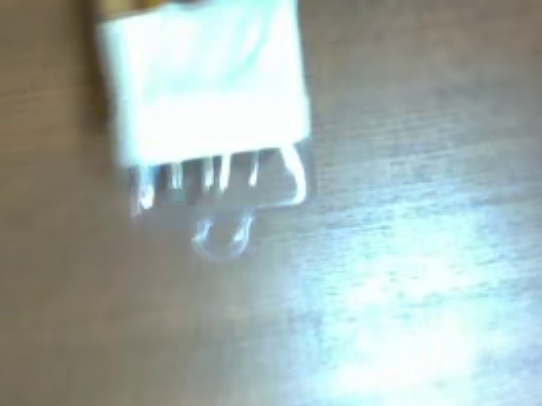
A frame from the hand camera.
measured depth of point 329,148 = 10.8 inches.
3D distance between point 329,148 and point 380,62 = 1.5 inches.
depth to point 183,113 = 8.8 inches.
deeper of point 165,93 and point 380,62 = Point 380,62.
